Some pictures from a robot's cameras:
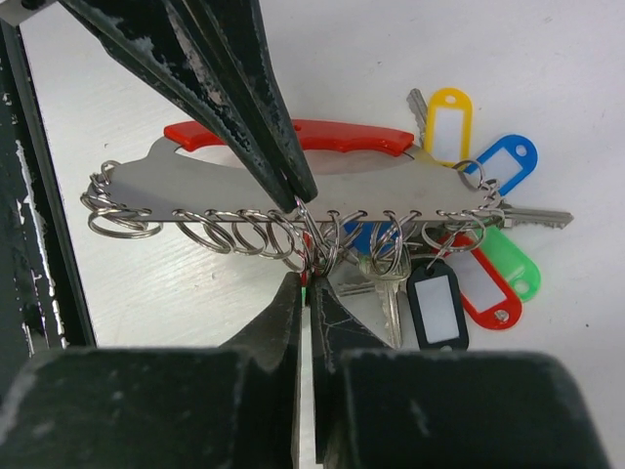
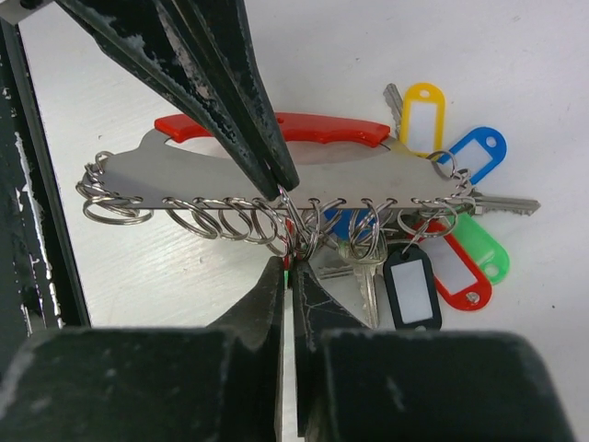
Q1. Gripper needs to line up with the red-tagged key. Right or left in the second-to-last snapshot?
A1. right

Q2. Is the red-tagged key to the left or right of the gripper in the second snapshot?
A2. right

